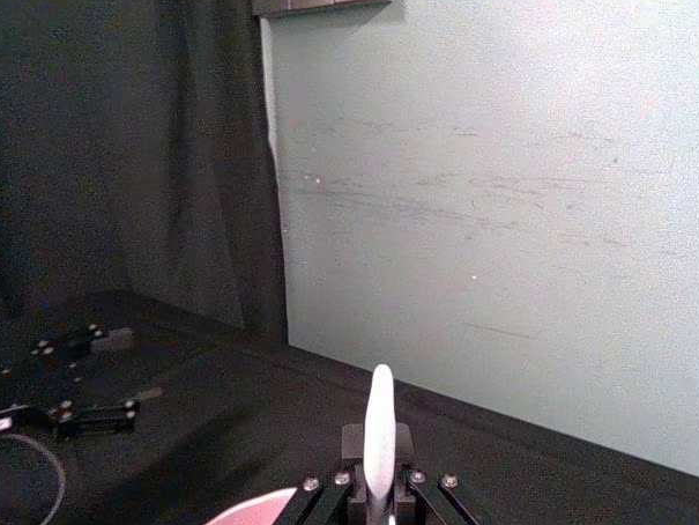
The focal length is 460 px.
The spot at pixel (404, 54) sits 73.7 cm from the camera.
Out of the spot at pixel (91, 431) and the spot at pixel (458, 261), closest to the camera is the spot at pixel (91, 431).
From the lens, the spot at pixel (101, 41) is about 69.7 cm away.
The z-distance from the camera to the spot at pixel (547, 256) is 71.5 cm.
